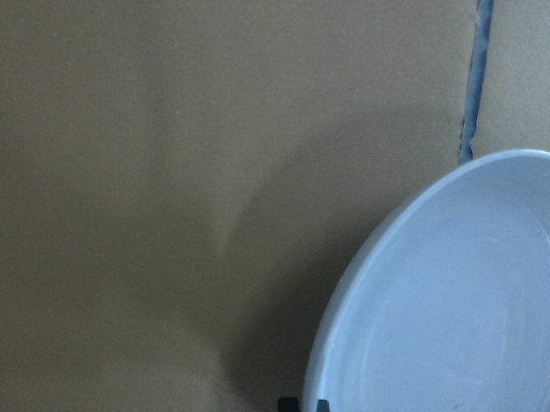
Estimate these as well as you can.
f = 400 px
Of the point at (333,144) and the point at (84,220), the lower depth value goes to the point at (84,220).
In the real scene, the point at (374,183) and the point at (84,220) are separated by 4.7 inches, point to point.
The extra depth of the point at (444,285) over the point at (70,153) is 2.3 inches.
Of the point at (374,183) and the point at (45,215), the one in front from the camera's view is the point at (45,215).
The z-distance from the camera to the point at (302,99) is 6.4 inches.
